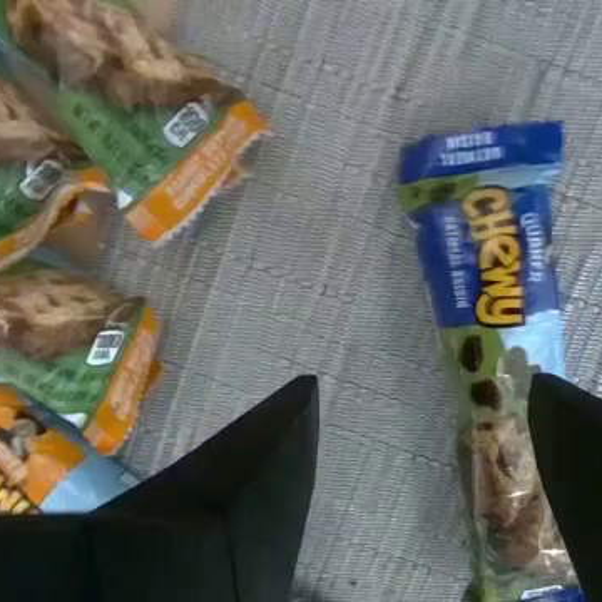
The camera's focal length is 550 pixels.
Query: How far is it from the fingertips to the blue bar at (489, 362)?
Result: 3.3 centimeters
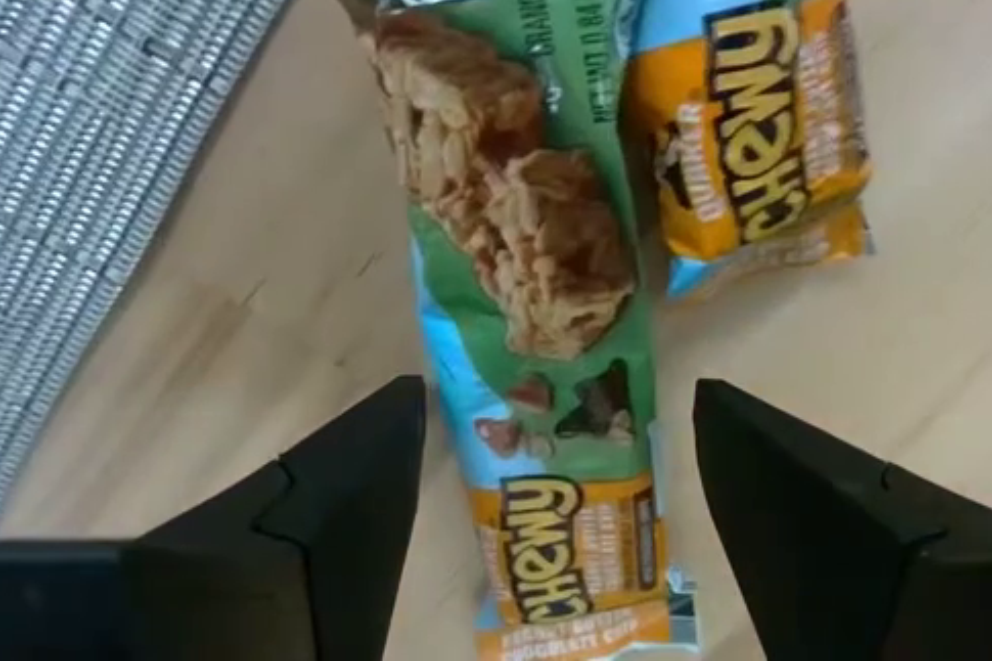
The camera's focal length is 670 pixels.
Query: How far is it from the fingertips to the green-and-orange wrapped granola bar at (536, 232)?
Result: 4.0 centimeters
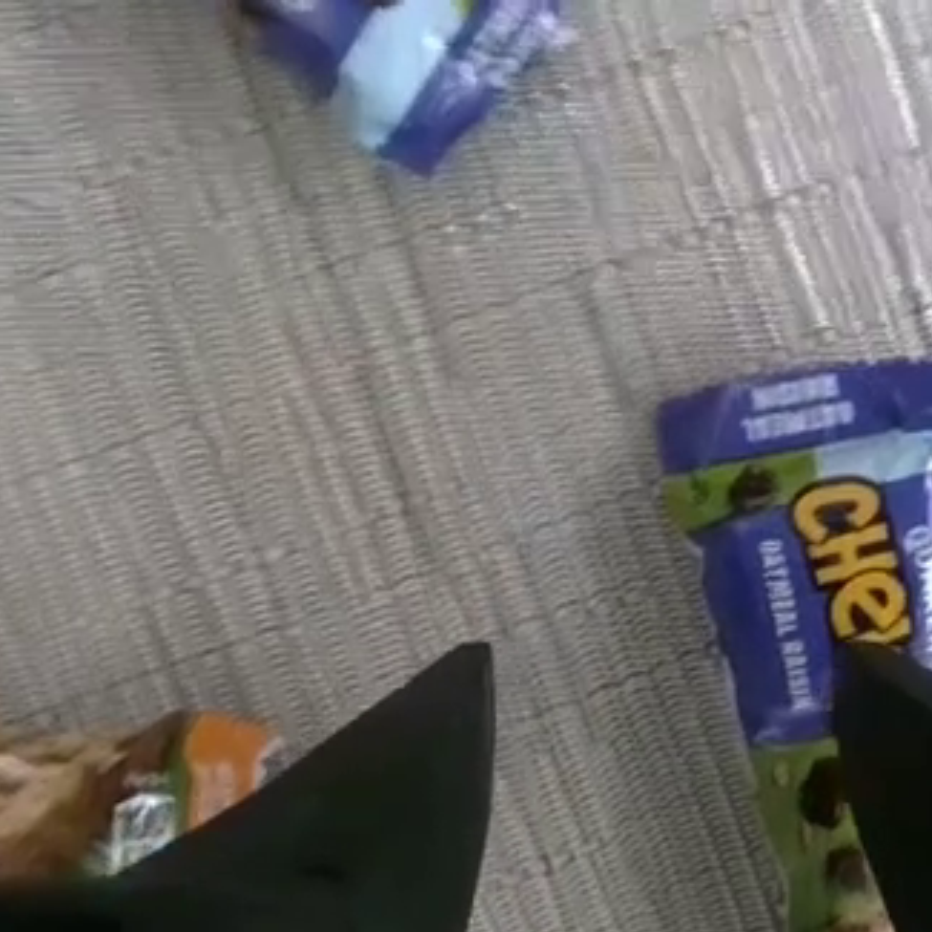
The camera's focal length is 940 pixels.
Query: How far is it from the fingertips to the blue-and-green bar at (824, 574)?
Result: 2.9 centimeters
